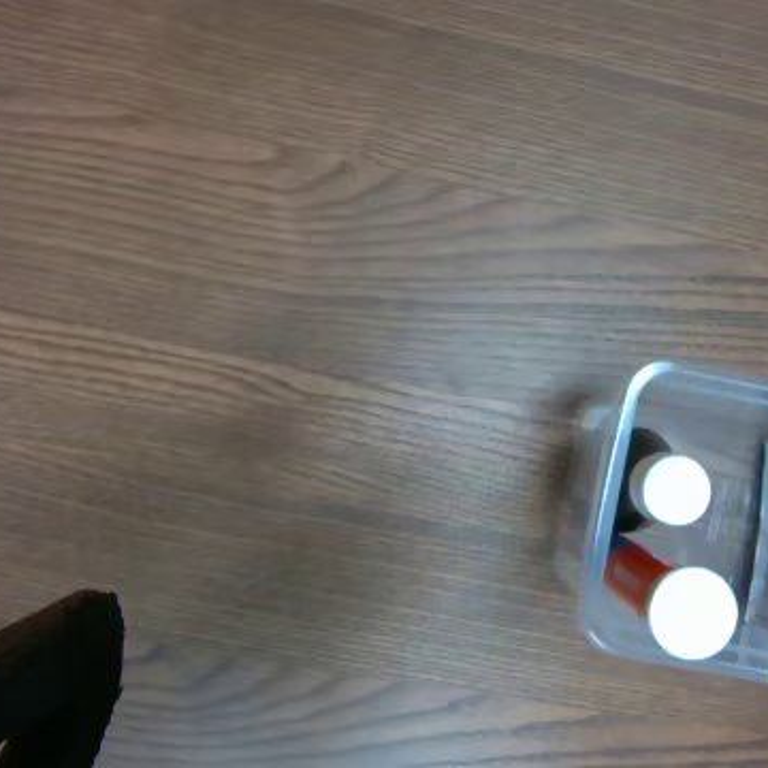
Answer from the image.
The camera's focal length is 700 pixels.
From the hand's current position, the container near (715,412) is to the right.
Projected onto the approach axis, the distance from the fingertips to the container comes to 29 cm.
